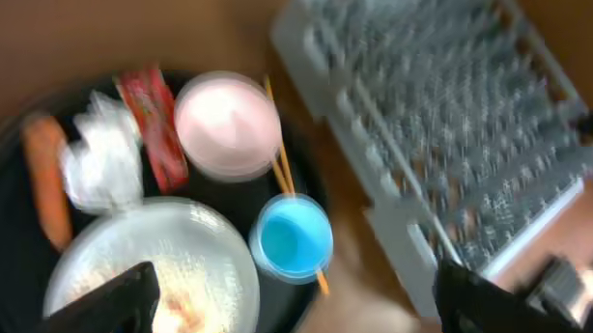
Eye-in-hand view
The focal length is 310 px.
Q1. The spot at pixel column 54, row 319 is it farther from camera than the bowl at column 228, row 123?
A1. no

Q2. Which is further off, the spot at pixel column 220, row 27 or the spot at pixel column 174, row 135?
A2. spot at pixel column 220, row 27

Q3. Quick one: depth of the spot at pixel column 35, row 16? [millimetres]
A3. 374

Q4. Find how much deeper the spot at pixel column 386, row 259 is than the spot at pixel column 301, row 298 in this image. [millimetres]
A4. 67

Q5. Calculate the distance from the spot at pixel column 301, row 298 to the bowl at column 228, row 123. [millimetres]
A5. 238

